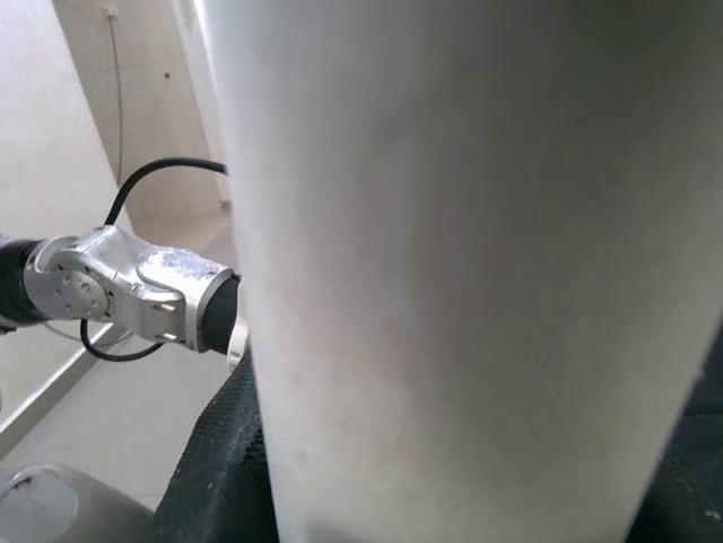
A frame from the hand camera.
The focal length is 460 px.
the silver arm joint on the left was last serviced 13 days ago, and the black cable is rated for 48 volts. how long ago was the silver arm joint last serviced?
the silver arm joint was last serviced 13 days ago.

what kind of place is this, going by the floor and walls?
it looks like an indoor room with a plain light floor and pale walls.

Relative to the camera, is the spot located at (475, 259) nearer than the spot at (64, 283)?
yes

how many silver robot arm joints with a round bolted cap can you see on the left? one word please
one

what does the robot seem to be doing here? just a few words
holding near a large pale object

